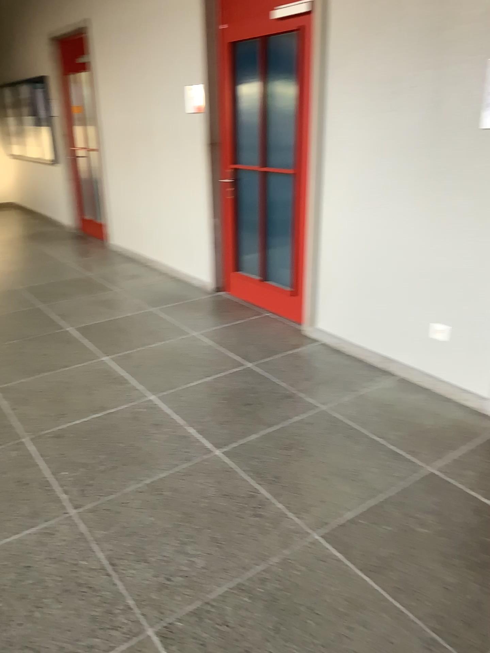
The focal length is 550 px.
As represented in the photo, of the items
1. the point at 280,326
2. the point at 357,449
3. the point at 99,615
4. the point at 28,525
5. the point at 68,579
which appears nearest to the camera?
the point at 99,615

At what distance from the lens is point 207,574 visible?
6.16ft

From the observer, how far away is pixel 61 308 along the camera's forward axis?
14.7 ft

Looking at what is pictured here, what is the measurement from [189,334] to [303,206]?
1222mm

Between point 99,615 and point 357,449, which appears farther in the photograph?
point 357,449

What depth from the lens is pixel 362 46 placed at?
3.05 m

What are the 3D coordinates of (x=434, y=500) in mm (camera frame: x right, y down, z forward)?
(767, 716, 2225)

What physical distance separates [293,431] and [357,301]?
1152 millimetres

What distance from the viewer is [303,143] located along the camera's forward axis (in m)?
3.65

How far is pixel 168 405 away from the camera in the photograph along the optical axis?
9.77 feet

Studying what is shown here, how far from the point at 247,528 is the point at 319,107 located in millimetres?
2629

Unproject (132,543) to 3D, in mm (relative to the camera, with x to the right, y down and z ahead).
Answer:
(-420, 811, 2020)

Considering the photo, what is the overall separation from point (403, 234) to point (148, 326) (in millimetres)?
1987

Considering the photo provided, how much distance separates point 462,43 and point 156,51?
10.0 ft

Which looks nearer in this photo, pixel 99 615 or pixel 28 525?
pixel 99 615

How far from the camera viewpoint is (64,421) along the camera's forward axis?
2.84 metres

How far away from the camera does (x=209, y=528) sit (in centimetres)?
209

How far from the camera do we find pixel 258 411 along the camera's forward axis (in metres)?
2.92

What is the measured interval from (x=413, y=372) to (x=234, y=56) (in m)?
2.69

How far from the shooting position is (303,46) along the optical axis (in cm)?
345

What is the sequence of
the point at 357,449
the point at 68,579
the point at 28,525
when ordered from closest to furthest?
the point at 68,579 → the point at 28,525 → the point at 357,449

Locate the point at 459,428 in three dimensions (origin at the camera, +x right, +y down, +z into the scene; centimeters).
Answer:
(107, 52, 272)

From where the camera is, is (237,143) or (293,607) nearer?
(293,607)
